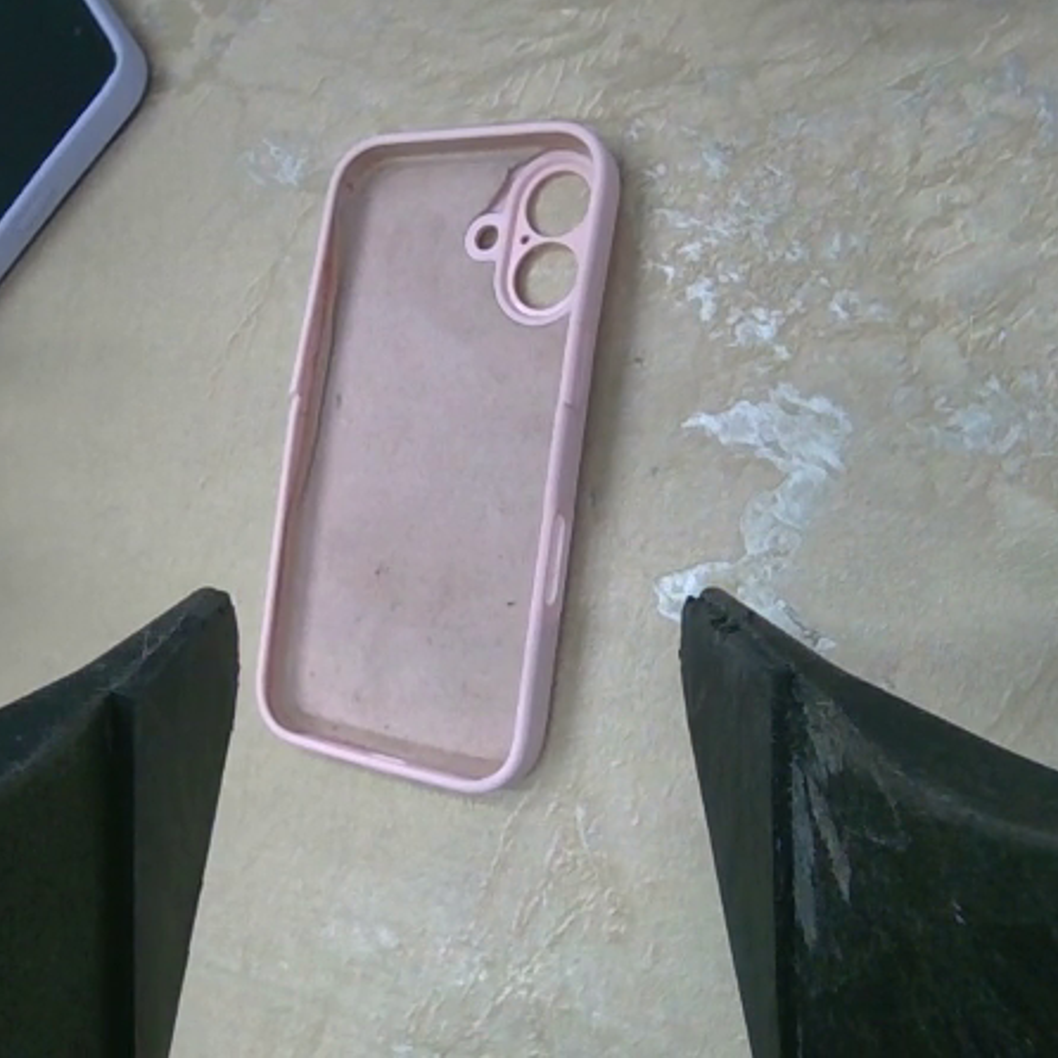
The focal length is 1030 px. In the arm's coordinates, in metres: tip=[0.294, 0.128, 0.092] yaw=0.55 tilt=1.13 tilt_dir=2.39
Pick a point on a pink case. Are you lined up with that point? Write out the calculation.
Pink case: pixel (430, 394)
Where the gripper would land, going straight down: (652, 631)
Gap right in the picture ≈ -0.052 m
Gap up in the picture ≈ 0.058 m
Picture right, in the arm's axes = (cos(yaw), sin(yaw)) = (cos(0.55), sin(0.55)) = (0.853, 0.523)
Picture up, in the arm's axes = (-sin(yaw), cos(yaw)) = (-0.523, 0.853)
Move = gap right × picture right + gap up × picture up = -0.052 × (0.853, 0.523) + 0.058 × (-0.523, 0.853) = (-0.075, 0.022) m
New position = tip + move = (0.294, 0.128) + (-0.075, 0.022) = (0.219, 0.150) m
Length of the move = √((-0.075)² + 0.022²) = 0.078 m
Lined up (within 0.02 m)? 0.078 ≥ 0.02, so no
